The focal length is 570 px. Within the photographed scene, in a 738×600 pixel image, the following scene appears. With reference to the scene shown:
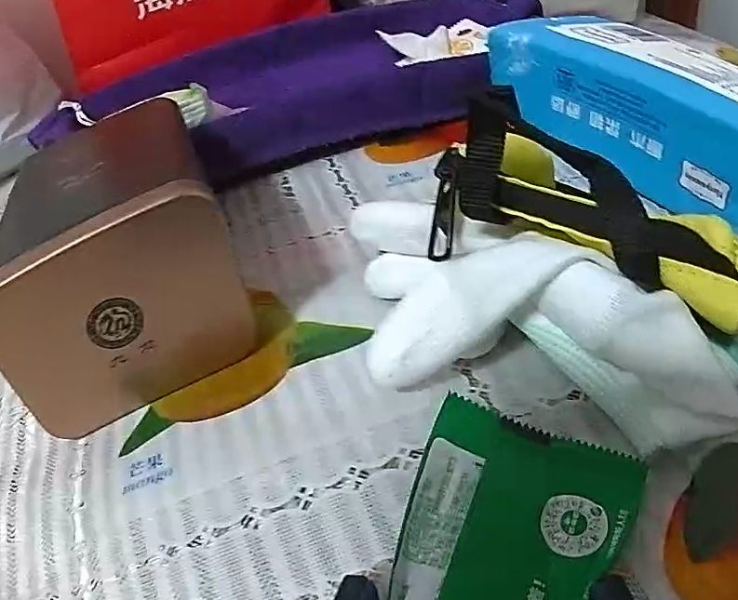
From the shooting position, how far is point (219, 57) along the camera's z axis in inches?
16.59

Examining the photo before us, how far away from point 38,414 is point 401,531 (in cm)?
12.3

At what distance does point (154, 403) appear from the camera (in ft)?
0.59

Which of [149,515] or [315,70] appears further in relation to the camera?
[315,70]

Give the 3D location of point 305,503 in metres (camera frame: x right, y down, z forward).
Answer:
(-0.017, 0.051, 0.139)

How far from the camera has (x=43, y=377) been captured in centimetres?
15.5

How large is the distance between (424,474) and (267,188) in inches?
7.34

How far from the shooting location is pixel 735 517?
0.380 feet

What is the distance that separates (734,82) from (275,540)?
251mm

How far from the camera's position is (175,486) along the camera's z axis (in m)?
0.15

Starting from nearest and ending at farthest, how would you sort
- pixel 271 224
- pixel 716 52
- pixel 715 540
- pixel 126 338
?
pixel 715 540
pixel 126 338
pixel 271 224
pixel 716 52

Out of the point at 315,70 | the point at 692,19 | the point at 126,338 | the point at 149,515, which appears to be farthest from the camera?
the point at 692,19

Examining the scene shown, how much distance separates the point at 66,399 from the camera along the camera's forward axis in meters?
0.16

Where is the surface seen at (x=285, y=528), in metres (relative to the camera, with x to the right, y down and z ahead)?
(-0.022, 0.056, 0.134)

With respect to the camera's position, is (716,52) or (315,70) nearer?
(315,70)

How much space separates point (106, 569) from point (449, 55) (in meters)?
0.35

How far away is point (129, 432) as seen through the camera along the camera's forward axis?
0.558ft

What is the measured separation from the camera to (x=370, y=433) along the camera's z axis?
0.15 metres

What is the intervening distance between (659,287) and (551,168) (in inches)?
3.21

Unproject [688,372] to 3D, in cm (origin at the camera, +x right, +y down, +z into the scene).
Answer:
(7.7, 1.5, 12.3)

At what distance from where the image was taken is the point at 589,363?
0.14 meters

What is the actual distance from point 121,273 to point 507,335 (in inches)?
4.62

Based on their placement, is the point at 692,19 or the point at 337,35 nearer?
the point at 337,35
